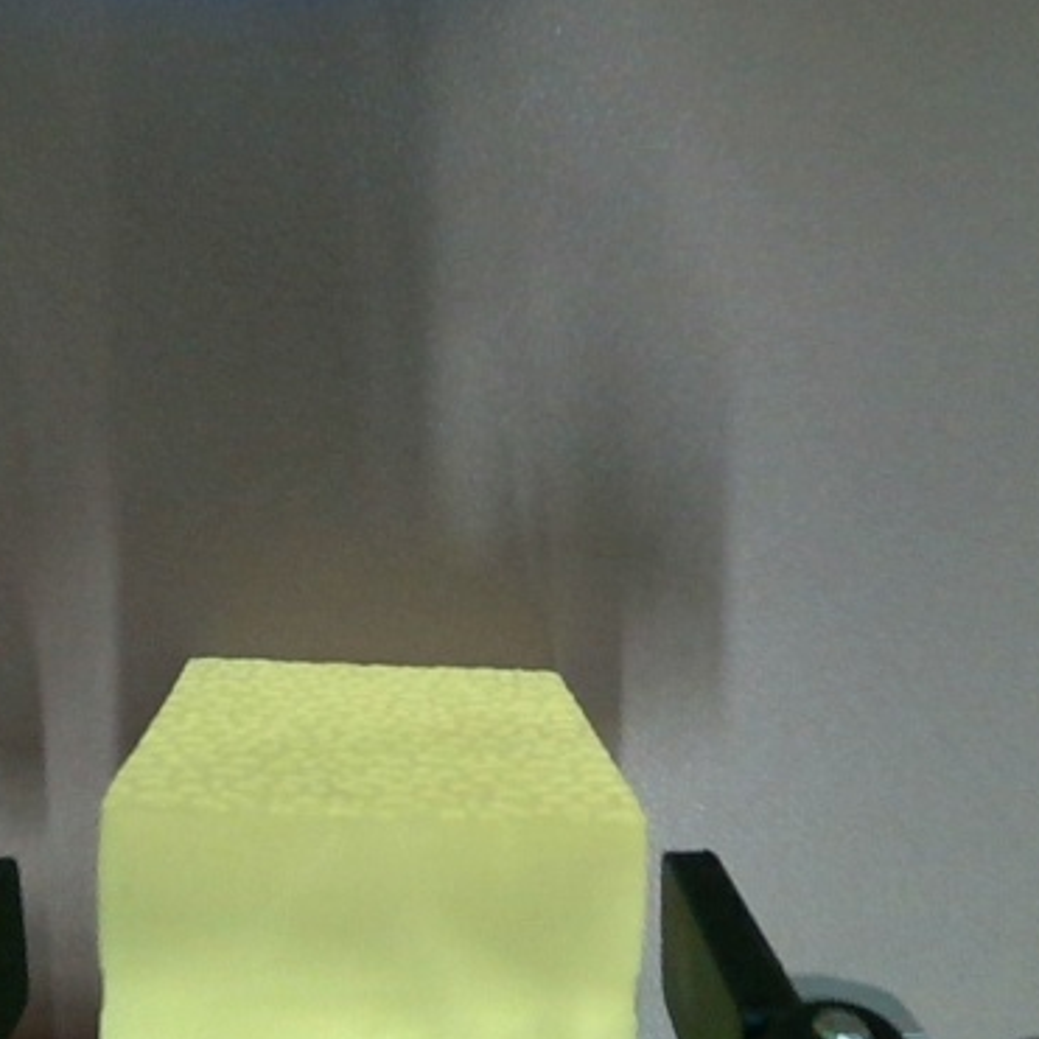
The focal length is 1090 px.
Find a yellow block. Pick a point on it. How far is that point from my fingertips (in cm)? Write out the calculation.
Where the fingertips would meet: at (344, 867), depth ≈ 16.4 cm
Yellow block: at (373, 872), depth ≈ 11.7 cm
Ahead = object depth - fingertip depth = 11.7 - 16.4 = -4.7 cm
Right of the fingertips ≈ 0.6 cm
Down from the fingertips ≈ -1.6 cm
Total distance = √(ahead² + right² + down²) = √((-4.7)² + 0.6² + (-1.6)²) = 5.0 cm
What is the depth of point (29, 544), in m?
0.172
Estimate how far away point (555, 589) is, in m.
0.175
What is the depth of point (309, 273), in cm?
17.0
